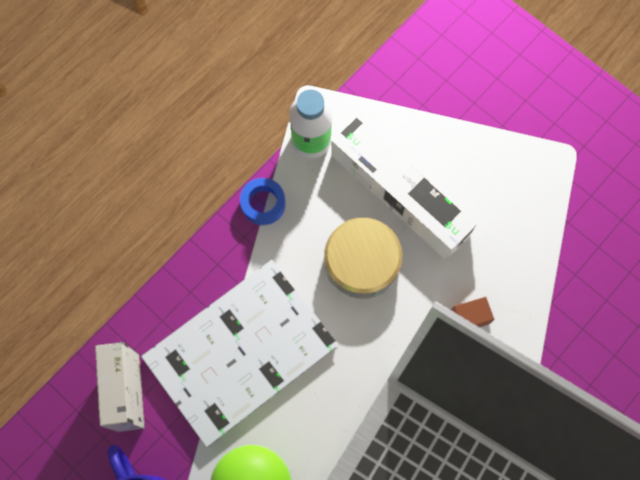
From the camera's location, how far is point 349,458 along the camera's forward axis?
883 mm

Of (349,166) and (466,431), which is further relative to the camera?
(349,166)

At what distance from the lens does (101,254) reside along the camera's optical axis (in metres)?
1.862

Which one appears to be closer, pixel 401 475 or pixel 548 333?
pixel 401 475

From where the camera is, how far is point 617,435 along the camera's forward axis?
739 mm

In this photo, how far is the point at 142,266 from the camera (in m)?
1.855

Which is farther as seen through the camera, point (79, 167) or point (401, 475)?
point (79, 167)

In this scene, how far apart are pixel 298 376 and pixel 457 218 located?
24.2 centimetres

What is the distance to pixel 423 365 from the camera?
839mm

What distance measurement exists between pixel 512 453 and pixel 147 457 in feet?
1.245

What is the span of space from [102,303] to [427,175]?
41.46 inches

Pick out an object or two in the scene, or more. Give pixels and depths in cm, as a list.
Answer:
- book [239, 352]: 91.4 cm
- can [362, 258]: 92.0 cm

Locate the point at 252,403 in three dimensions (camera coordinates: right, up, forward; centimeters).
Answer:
(-7.1, -17.2, 89.9)

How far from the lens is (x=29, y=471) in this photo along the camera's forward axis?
891 mm

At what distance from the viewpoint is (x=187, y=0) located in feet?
6.700

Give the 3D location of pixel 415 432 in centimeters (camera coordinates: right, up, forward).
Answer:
(10.0, -20.1, 89.0)

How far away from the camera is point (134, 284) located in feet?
6.049

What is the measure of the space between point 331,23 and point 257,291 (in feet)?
4.054
